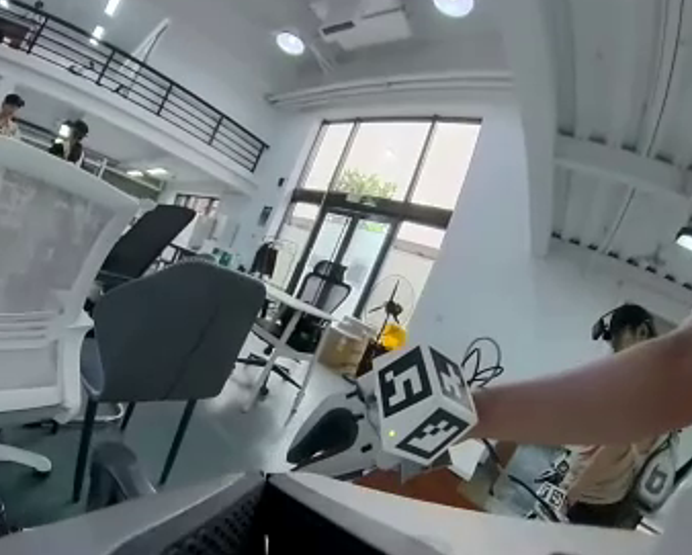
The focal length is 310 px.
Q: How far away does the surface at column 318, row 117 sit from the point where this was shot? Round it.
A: 6.1 metres
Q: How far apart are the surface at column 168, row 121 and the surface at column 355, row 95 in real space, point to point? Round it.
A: 3.3 metres
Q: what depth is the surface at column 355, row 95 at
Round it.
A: 5.5 metres
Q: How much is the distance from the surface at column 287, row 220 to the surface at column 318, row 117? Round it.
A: 2.2 metres
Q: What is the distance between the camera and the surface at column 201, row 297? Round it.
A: 0.6 metres
